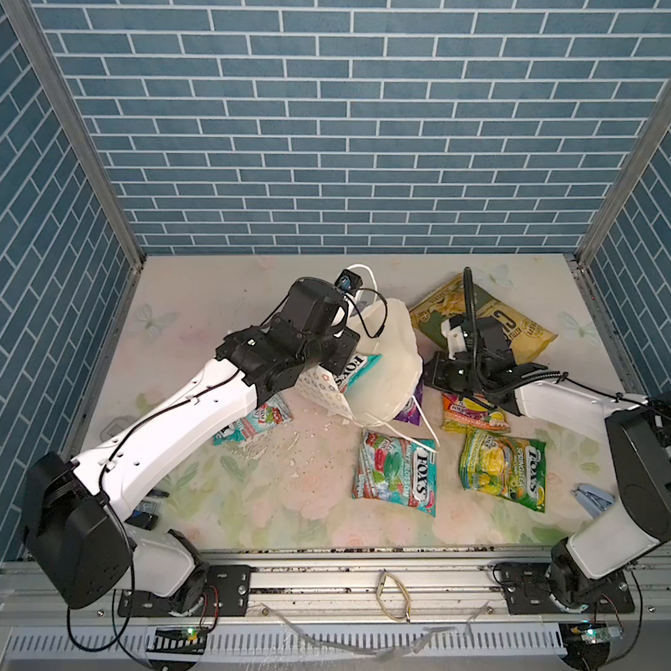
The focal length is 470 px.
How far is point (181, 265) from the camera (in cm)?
123.4
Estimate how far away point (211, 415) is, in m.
0.485
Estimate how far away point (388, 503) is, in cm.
83.7
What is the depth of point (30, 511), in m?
0.431
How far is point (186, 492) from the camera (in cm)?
85.7
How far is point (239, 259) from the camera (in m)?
1.240
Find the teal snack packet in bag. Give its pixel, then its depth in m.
(393, 469), 0.841 m
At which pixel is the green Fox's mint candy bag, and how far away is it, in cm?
(275, 412), 92.7 cm
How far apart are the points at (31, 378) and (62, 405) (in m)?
0.123
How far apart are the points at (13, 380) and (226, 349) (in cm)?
51.4
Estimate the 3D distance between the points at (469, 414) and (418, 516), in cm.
21.3
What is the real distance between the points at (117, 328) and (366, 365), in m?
0.646
